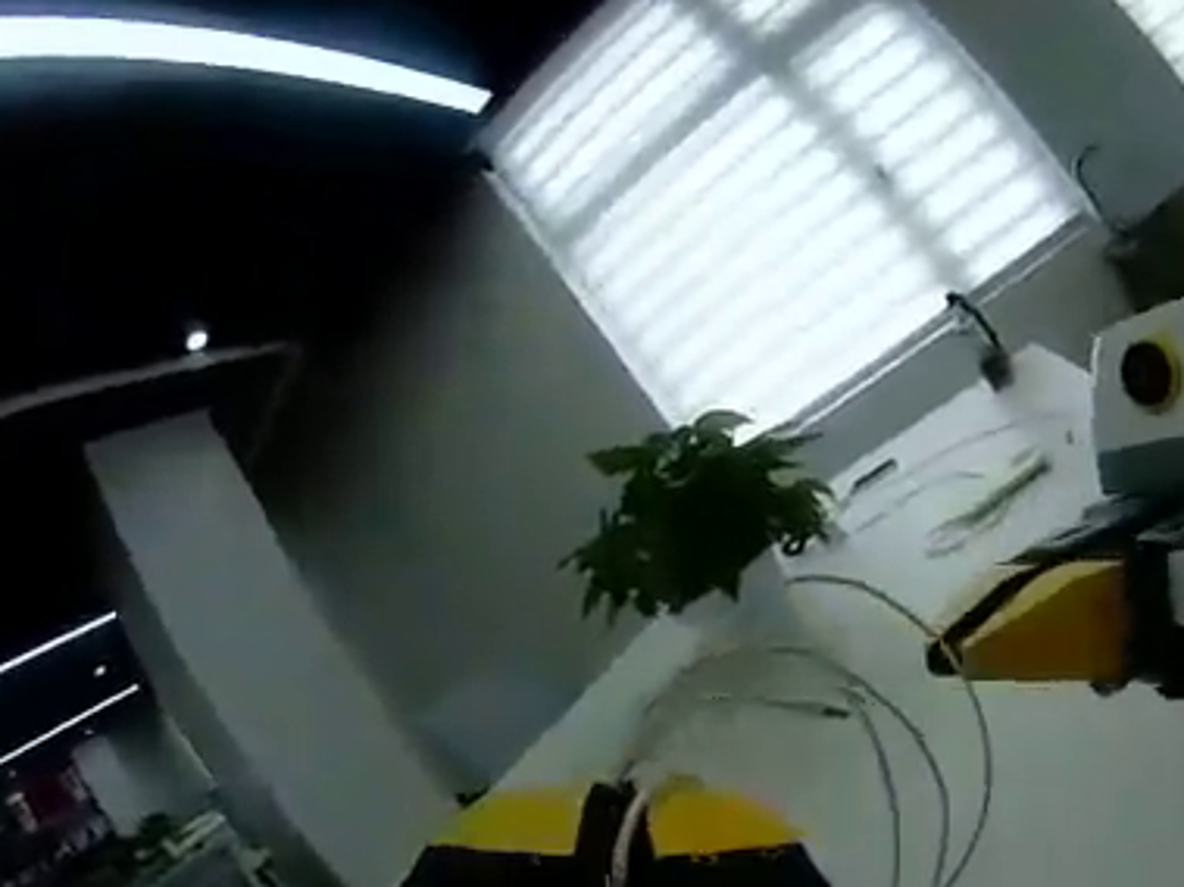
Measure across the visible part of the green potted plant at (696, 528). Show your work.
True size ≈ 26.1 cm
Opposite edges: (690, 607), (706, 418)
Apparent size = √((706 - 690)² + (607 - 418)²) = 190 px
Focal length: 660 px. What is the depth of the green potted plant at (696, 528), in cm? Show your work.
Depth = focal length × true size / apparent size = 660 × 26.1 / 190 = 90.7 cm
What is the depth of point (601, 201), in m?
2.523
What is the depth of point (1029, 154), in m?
1.755
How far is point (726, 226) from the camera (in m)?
2.340
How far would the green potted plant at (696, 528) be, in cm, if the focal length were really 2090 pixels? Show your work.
Depth = focal length × true size / apparent size = 2090 × 26.1 / 190 = 287.1 cm
